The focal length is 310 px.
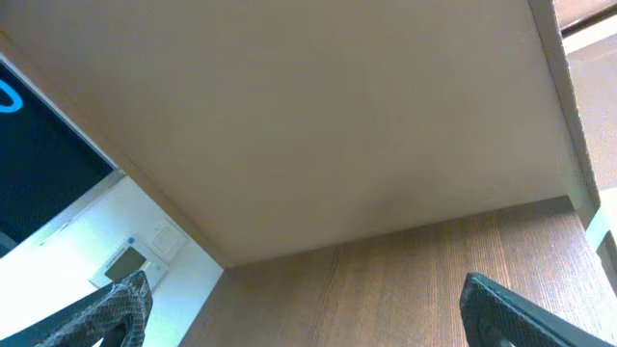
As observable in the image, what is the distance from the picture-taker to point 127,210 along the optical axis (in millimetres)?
752

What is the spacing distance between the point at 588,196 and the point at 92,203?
0.919 metres

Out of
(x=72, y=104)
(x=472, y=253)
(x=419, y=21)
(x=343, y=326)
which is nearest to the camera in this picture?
(x=419, y=21)

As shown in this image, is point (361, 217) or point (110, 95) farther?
point (110, 95)

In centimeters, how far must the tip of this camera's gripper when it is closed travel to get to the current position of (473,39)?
40.7

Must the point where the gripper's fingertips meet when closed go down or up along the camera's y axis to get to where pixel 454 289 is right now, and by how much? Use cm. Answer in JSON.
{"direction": "down", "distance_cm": 12.9}

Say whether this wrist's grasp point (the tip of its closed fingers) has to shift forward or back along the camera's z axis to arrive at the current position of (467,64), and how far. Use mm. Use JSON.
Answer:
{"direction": "forward", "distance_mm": 306}

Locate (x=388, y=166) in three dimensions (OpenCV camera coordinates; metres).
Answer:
(0.139, -0.011, 0.529)

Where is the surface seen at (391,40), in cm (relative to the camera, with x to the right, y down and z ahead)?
(11.5, -17.5, 41.5)

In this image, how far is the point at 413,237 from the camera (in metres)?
0.558

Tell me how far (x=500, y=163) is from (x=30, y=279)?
2.757ft

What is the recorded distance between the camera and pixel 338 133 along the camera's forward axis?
1.725ft

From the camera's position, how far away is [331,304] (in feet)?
1.817

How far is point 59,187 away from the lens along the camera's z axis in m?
0.710

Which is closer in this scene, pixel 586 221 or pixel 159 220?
pixel 586 221

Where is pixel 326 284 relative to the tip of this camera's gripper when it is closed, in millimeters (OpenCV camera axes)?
(40, 180, 504)

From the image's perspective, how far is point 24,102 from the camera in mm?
715

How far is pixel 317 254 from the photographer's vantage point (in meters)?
0.692

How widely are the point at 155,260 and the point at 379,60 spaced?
0.682 metres

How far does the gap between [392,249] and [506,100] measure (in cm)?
30.2

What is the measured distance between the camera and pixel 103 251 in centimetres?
68.4

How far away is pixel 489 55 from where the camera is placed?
0.387 m

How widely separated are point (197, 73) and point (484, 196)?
1.732 feet

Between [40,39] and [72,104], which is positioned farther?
[72,104]

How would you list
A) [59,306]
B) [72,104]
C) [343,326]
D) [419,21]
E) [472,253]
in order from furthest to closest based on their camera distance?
[72,104], [59,306], [343,326], [472,253], [419,21]

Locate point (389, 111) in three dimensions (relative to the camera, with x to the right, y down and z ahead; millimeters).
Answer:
(127, -93, 473)

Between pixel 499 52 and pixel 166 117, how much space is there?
1.937 ft
